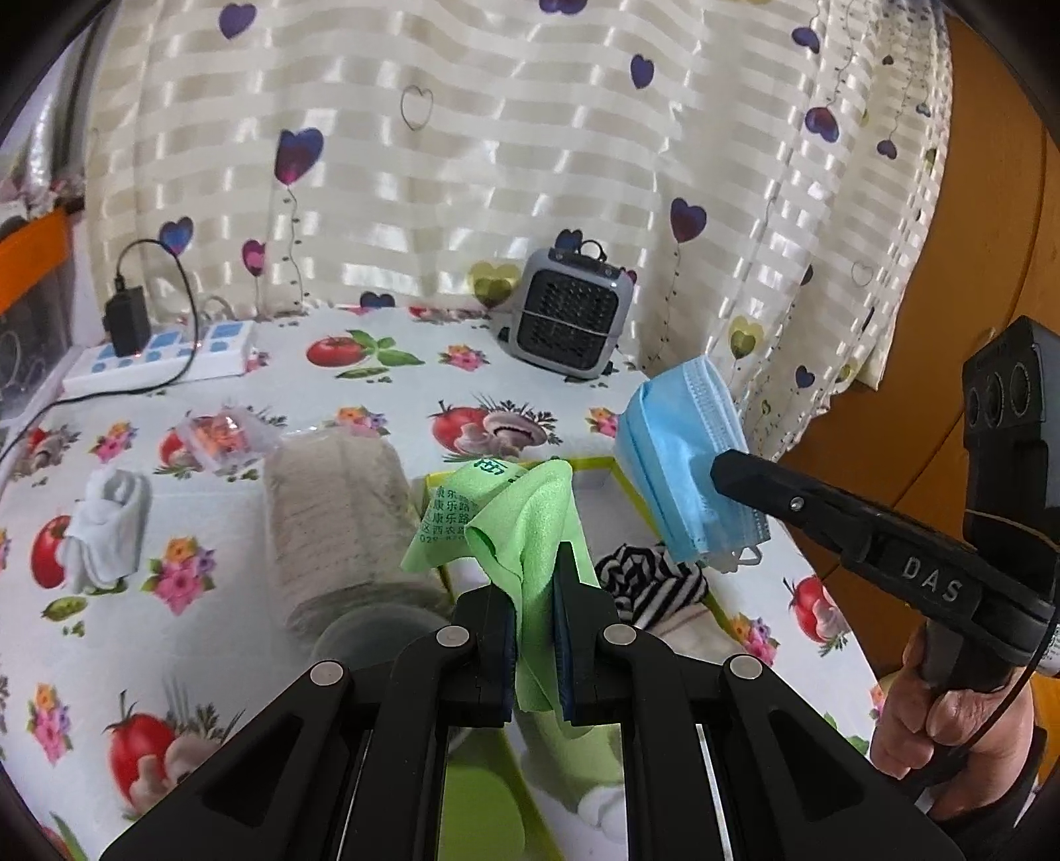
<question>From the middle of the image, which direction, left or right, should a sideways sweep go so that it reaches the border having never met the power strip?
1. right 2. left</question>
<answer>1</answer>
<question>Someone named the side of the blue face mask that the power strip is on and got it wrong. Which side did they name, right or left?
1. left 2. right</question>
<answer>2</answer>
